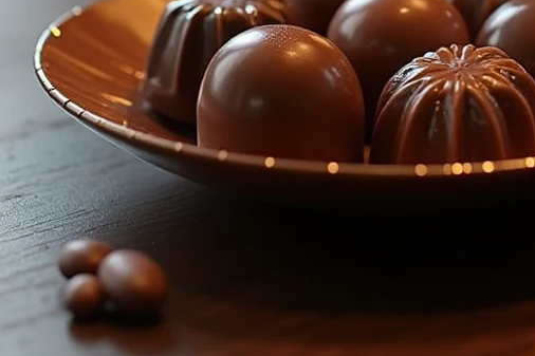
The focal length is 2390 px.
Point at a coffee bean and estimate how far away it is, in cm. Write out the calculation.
Position in the image: (133, 281)
Endpoints: (105, 258), (162, 305)
Span in pixels = √((162 − 105)² + (305 − 258)²) = 74 px
True span ≈ 1.2 cm
Distance from the camera = focal length × true span ÷ span in pixels = 2390 × 1.2 ÷ 74 = 38.8 cm
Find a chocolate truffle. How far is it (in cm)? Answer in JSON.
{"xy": [459, 110], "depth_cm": 40.7}
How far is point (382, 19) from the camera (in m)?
0.441
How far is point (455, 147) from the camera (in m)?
0.406
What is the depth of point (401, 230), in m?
0.425
